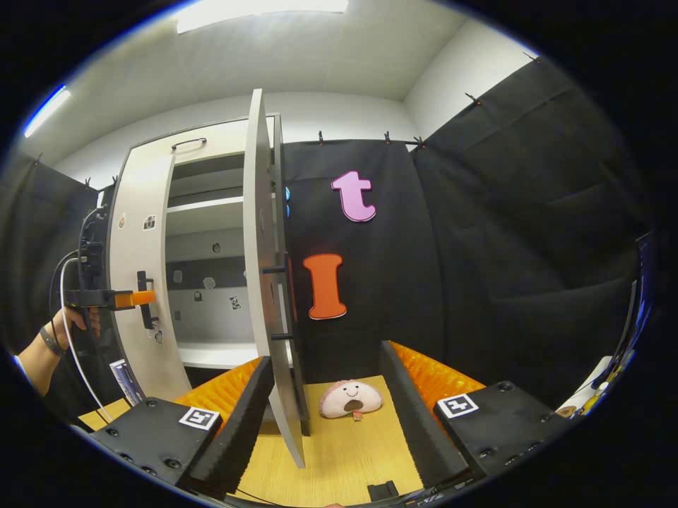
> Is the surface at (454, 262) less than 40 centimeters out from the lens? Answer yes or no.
No.
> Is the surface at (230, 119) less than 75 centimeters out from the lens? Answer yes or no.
Yes.
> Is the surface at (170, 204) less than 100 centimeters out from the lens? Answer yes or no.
Yes.
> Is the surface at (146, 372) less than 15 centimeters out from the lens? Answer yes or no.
No.
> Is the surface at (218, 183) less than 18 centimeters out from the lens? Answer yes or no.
No.
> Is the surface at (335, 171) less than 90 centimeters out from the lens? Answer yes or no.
Yes.
